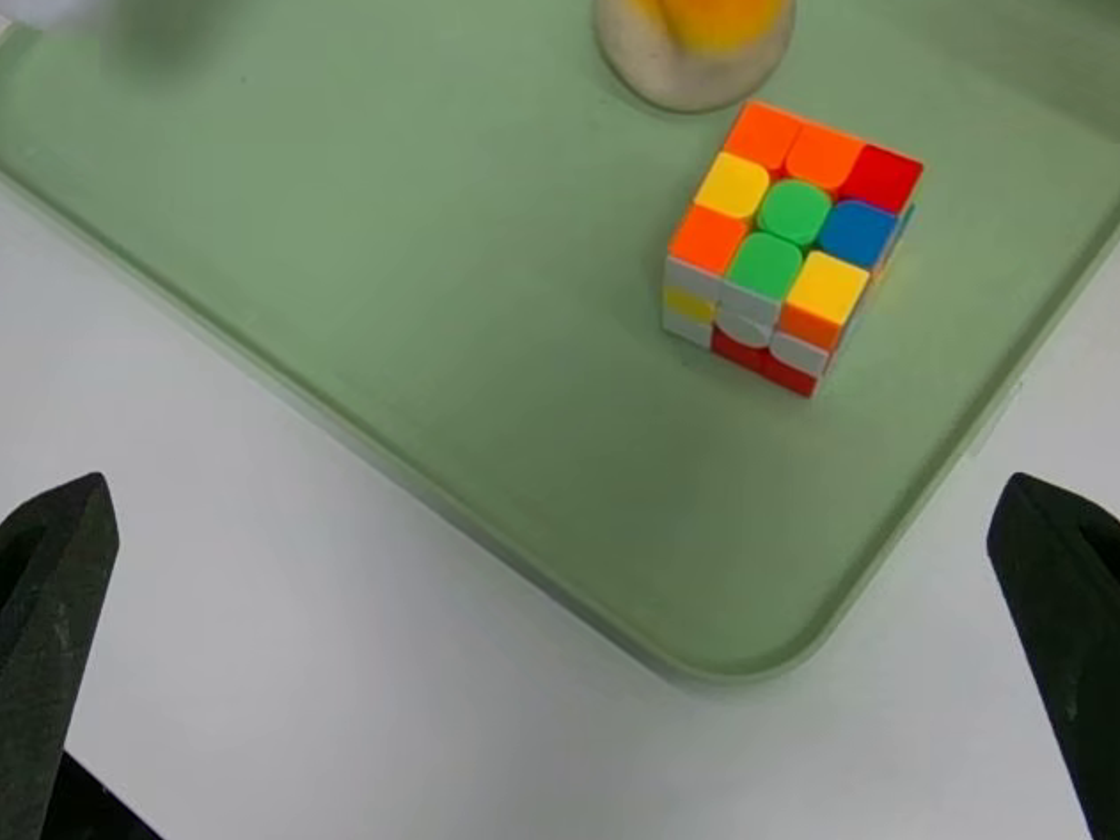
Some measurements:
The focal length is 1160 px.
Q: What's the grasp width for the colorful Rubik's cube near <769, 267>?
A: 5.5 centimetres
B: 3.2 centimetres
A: A
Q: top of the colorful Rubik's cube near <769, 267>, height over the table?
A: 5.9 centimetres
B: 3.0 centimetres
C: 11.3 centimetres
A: A
